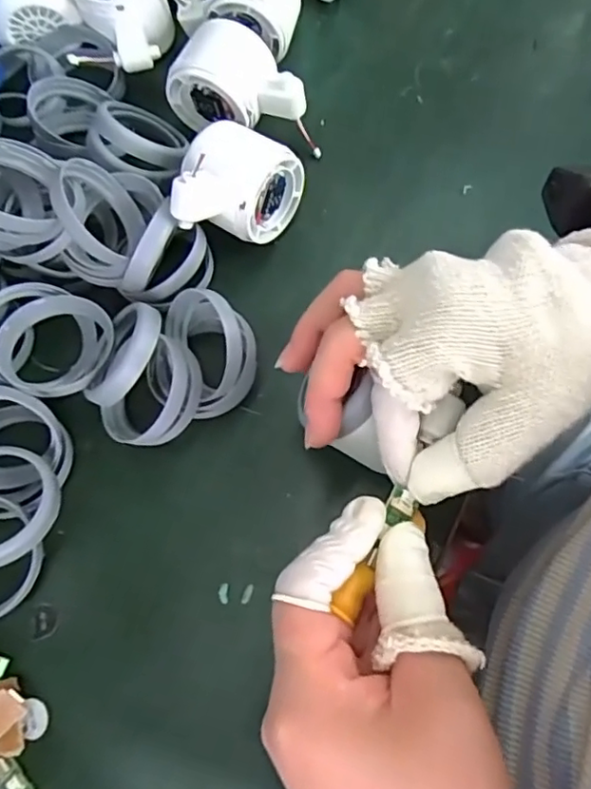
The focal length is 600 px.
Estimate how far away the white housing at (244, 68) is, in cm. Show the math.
Opposite edges: (165, 83), (302, 83)
Physical size: about 8.8 cm
Size in the image = 302 - 165 = 137 px
Distance = focal length * physical size / size in the image = 600 * 8.8 / 137 = 38.5 cm
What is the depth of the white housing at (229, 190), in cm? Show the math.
Opposite edges: (182, 163), (297, 210)
Physical size: about 7.3 cm
Size in the image = sqrt((297 - 182)^2 + (210 - 163)^2) = 124 px
Distance = focal length * physical size / size in the image = 600 * 7.3 / 124 = 35.3 cm
